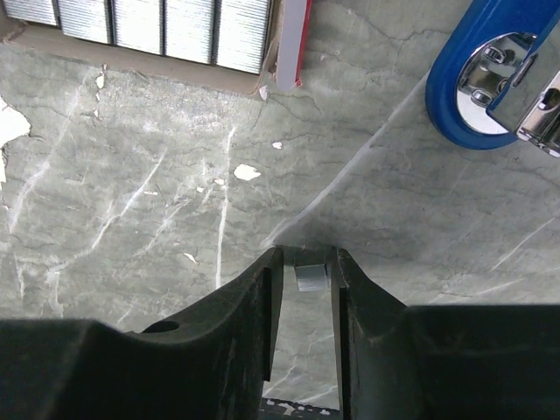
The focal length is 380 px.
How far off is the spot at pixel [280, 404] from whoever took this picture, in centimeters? Roughly 21.2 cm
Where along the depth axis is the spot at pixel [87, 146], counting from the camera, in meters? Roughly 0.134 m
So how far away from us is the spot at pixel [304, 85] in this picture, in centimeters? Roughly 11.5 cm
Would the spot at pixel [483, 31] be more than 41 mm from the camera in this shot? Yes
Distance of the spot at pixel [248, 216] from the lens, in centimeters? Roughly 14.4 cm
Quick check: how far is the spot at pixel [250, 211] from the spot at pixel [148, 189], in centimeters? Roughly 3.7 cm
